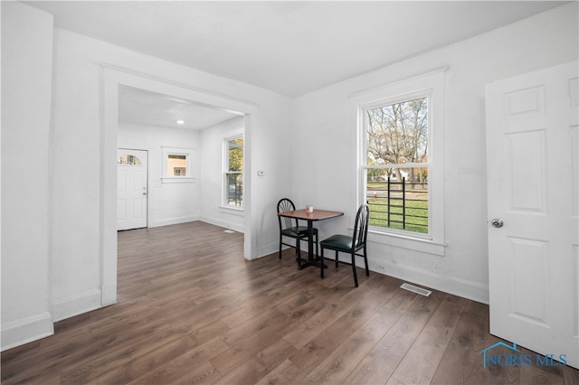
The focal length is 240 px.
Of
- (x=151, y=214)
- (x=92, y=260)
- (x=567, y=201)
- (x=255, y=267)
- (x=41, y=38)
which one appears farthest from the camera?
(x=151, y=214)

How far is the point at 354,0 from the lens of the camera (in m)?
1.98

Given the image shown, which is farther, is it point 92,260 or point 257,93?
point 257,93

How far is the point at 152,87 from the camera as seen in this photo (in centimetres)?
283

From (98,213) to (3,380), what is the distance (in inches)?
54.7

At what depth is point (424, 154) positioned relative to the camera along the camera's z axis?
118 inches

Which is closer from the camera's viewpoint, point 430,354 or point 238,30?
point 430,354

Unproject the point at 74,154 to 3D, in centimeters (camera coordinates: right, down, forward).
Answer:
(-214, -38, 235)

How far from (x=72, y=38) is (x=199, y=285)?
9.67ft

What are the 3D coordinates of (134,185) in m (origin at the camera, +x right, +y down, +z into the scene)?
(-4.15, -0.18, 6.32)

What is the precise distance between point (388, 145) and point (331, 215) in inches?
50.3

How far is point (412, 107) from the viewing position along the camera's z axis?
3109 mm

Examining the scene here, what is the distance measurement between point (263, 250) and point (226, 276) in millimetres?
956

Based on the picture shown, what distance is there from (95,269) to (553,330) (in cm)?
406

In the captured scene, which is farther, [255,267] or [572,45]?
[255,267]

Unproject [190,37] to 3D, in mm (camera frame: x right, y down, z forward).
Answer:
(-1047, -1640, 2496)

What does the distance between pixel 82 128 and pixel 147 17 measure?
1.27 meters

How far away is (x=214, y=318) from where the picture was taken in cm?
225

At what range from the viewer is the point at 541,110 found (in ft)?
5.90

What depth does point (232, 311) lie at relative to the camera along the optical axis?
2369 mm

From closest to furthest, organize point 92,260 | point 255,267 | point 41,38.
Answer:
point 41,38
point 92,260
point 255,267

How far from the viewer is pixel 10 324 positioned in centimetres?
190

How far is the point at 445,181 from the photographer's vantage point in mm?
2746
